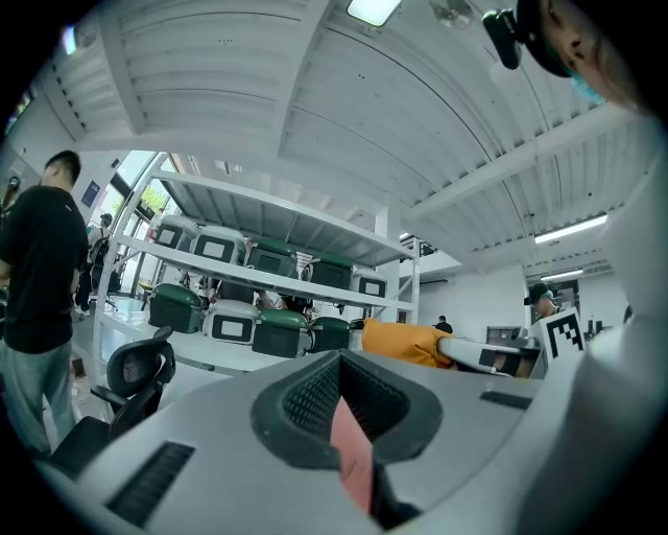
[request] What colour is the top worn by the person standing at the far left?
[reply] Black
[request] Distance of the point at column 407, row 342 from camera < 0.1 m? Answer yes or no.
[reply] no
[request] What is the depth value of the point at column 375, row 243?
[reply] The point at column 375, row 243 appears at a camera distance of 1.09 m.
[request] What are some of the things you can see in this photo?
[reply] There is a white shelving rack holding green and white bins, a black office chair, several people, and ceiling lights.
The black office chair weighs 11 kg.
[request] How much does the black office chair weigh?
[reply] The black office chair weighs 11 kg.
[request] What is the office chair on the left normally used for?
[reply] It is normally used for sitting on, such as when working at a desk.
